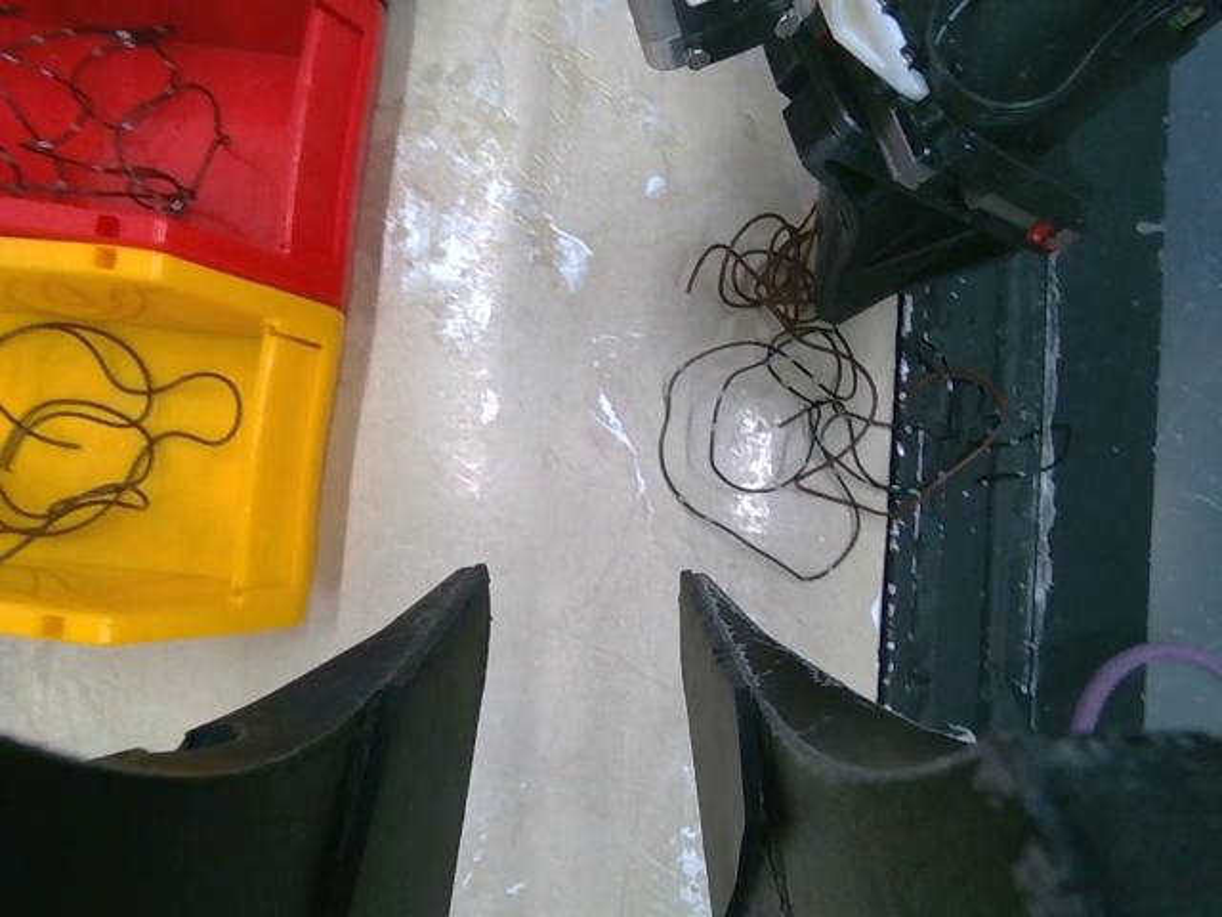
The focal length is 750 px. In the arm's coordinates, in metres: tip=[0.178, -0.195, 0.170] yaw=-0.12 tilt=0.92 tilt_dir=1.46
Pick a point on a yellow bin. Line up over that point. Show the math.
Yellow bin: at (268, 478)
Going straight down, the gripper lands at: (598, 554)
Error right in the picture ~ -0.116 m
Error up in the picture ~ 0.027 m
Picture right, in the arm's axes = (cos(yaw), sin(yaw)) = (cos(-0.12), sin(-0.12)) = (0.993, -0.120)
Picture up, in the arm's axes = (-sin(yaw), cos(yaw)) = (0.120, 0.993)
Move = error right * picture right + error up * picture up = -0.116 * (0.993, -0.120) + 0.027 * (0.120, 0.993) = (-0.112, 0.041) m
New position = tip + move = (0.178, -0.195) + (-0.112, 0.041) = (0.066, -0.154) m
Distance to move = sqrt((-0.112)**2 + 0.041**2) = 0.119 m
Already lined up (within 0.02 m)? 0.119 >= 0.02, so no
